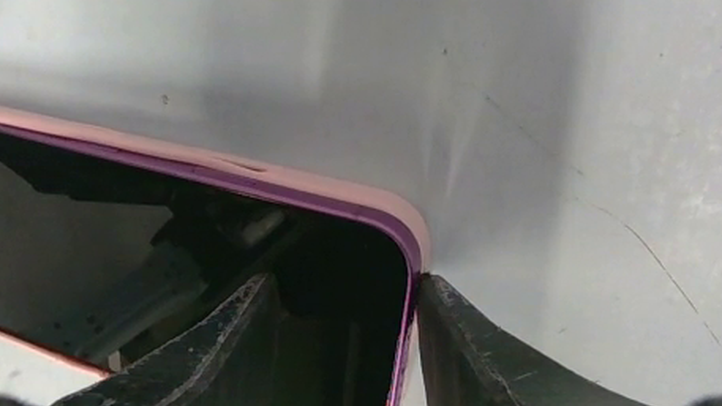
The separation between the fingertips and the pink-cased phone measures two centimetres.
